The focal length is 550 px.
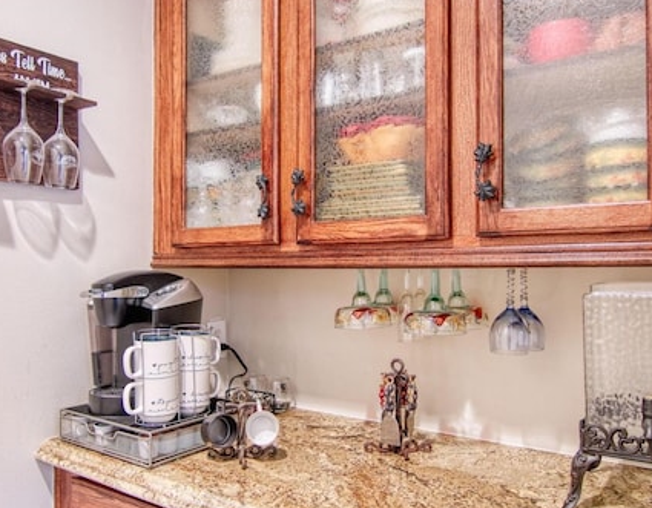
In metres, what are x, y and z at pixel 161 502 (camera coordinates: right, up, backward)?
(-0.34, -0.52, -1.13)

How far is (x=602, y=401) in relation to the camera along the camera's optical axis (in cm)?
107

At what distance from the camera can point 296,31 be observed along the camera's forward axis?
4.50 ft

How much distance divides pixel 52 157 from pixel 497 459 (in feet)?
4.28

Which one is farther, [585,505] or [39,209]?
[39,209]

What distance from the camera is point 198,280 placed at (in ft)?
6.01

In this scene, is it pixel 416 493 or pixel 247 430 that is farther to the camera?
pixel 247 430

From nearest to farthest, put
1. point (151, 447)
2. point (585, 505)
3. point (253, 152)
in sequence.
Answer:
point (585, 505) → point (151, 447) → point (253, 152)

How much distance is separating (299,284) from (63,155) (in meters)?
0.77

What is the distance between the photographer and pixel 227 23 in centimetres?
154

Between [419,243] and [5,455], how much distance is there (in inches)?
43.8

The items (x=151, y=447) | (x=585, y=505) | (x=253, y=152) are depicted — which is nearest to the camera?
(x=585, y=505)

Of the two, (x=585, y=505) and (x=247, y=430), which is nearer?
(x=585, y=505)

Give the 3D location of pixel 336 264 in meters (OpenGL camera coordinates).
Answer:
(0.02, -0.03, -1.32)

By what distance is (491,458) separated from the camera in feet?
4.25

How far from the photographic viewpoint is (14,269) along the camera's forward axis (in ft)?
4.44

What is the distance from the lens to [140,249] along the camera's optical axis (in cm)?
165

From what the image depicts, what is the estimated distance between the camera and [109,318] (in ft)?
4.56

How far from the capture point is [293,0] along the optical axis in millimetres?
1378

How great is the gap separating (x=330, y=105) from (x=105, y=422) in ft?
3.09

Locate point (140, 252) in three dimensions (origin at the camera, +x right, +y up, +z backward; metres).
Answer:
(-0.56, 0.00, -1.65)

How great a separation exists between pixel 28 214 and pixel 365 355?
3.24 feet

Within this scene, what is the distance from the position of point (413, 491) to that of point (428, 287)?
575 mm
